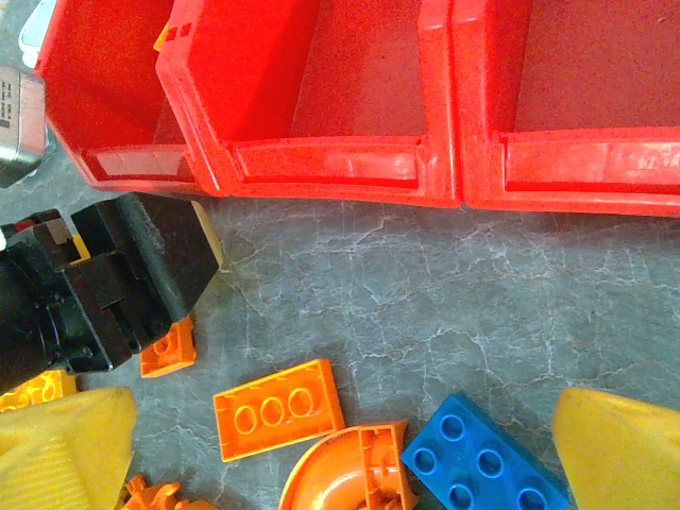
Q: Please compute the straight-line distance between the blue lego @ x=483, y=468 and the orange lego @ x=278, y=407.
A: 9.6 centimetres
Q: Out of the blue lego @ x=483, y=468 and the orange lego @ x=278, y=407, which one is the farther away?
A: the orange lego
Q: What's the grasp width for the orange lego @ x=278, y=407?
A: 3.2 centimetres
